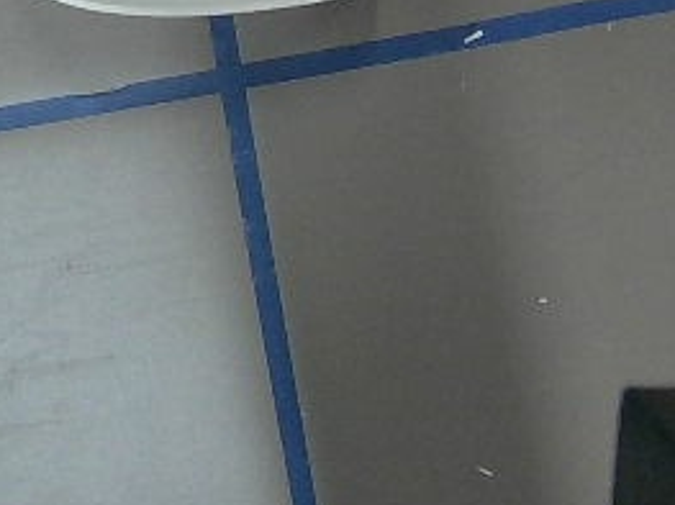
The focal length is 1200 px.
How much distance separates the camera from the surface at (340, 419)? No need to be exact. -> 0.51 m
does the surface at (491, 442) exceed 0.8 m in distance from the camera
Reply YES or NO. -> NO
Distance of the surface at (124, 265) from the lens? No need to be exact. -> 0.49 m
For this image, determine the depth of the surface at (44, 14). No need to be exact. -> 0.46 m
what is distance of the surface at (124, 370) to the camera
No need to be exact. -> 0.49 m
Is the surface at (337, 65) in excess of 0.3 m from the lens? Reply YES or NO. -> YES
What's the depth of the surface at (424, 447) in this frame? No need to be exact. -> 0.51 m
